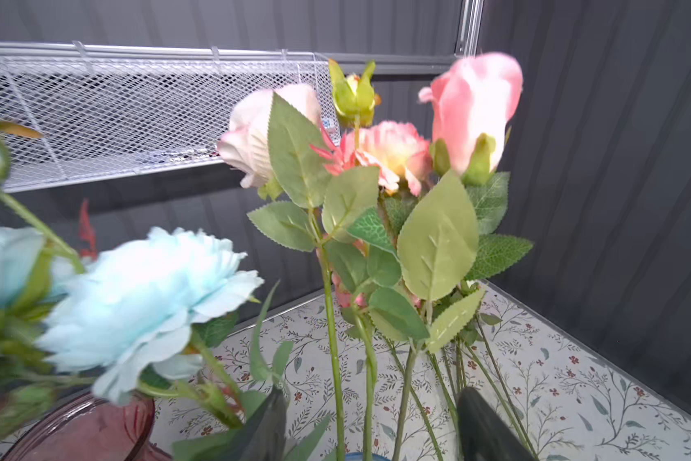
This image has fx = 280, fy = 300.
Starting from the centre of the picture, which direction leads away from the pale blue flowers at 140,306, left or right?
Right

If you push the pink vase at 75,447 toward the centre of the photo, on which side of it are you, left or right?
Left

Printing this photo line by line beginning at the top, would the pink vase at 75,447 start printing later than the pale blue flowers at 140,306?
Yes

